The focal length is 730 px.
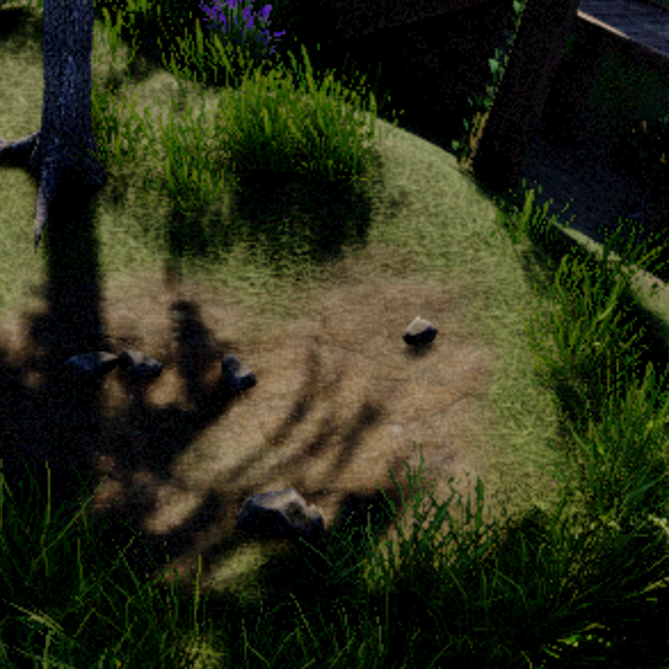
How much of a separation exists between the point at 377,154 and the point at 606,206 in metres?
4.34

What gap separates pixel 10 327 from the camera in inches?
186

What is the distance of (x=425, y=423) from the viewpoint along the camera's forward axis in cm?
420

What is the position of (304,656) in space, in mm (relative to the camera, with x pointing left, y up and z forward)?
(113, -1206, 2613)

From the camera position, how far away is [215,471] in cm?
391

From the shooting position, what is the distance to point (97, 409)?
4225 millimetres

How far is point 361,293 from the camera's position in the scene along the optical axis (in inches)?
204

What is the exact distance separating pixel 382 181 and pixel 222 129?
1.37 meters

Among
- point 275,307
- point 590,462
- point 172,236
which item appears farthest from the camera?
point 172,236

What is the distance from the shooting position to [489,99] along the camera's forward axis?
6368mm

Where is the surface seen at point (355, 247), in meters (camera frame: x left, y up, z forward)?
(-0.18, 0.58, 5.50)

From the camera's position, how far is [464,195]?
5987 mm

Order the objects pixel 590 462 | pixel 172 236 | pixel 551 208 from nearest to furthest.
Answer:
pixel 590 462, pixel 172 236, pixel 551 208

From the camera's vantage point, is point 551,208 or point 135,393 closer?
point 135,393

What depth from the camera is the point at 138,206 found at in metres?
5.98

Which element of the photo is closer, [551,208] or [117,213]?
[117,213]

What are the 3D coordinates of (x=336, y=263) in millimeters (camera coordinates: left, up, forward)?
(-51, 461, 5436)

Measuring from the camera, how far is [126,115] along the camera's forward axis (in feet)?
23.1

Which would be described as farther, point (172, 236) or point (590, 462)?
point (172, 236)

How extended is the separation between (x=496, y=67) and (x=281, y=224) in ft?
7.01

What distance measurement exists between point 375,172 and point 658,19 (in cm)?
480

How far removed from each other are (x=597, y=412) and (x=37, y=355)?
3254 mm

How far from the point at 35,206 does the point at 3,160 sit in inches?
30.2
